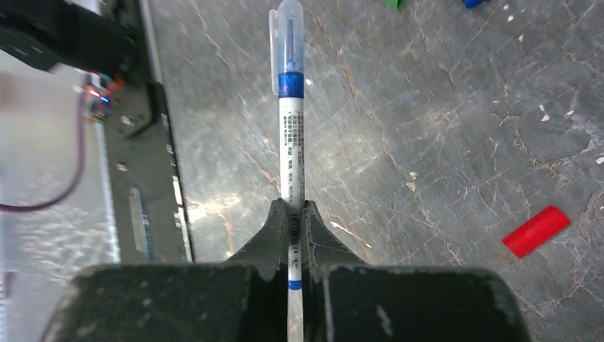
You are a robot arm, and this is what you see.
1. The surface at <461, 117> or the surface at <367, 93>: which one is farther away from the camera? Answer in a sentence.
The surface at <367, 93> is the more distant one.
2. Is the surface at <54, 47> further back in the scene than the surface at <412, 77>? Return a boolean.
True
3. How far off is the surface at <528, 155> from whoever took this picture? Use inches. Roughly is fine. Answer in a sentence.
It's about 7 inches away.
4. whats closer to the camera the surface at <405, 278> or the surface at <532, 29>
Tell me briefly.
Closer: the surface at <405, 278>
